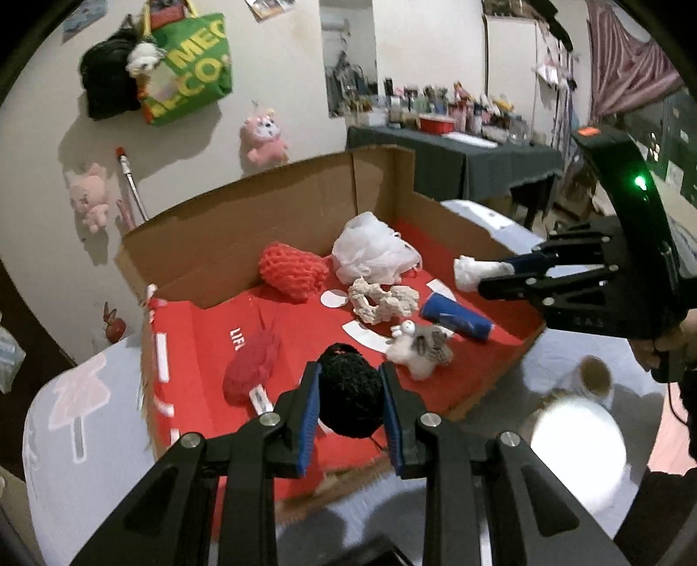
Query: How far back from the lens is the small plush near (417, 348)? Answer in centimeters. Round it.
Result: Close to 23 centimetres.
Query: Okay, the black fuzzy ball near (349, 398) versus the red knitted ball near (292, 270): which one's closer to the camera?
Result: The black fuzzy ball is closer to the camera.
Query: The wall near (190, 151) closer than the red-lined cardboard box near (305, 209)?
Result: No
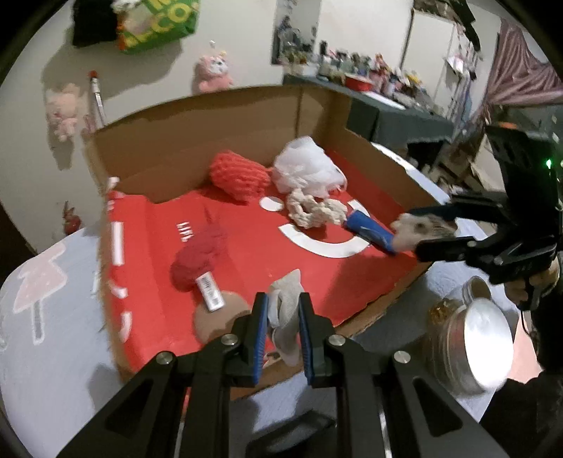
Query: How far back from the lens is the small pale cloth near (285, 303)? Answer in centimeters. Round it.
Result: Close to 12 centimetres.
Query: Okay, the red knitted ball near (239, 176) versus the tan disc near (218, 314): which one's closer to the camera?
Result: The tan disc is closer to the camera.
Query: The blue roll near (369, 229) closer than the tag near (210, 291)?
Result: No
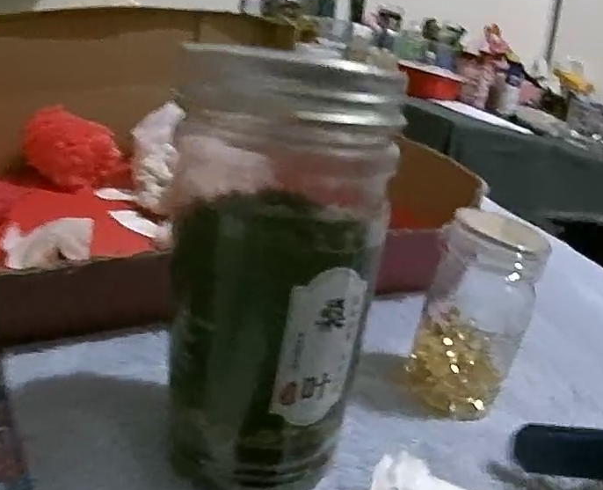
Query: How far back from the lens is the green jar near (275, 310)? Answer in centimeters. Round it.
Result: Close to 13 centimetres.
Query: Okay, the spot at pixel (339, 473) versus the spot at pixel (207, 205): which one's closer to the camera?
Result: The spot at pixel (207, 205) is closer to the camera.
Query: The spot at pixel (100, 137) closer than the spot at pixel (574, 76)?
Result: Yes
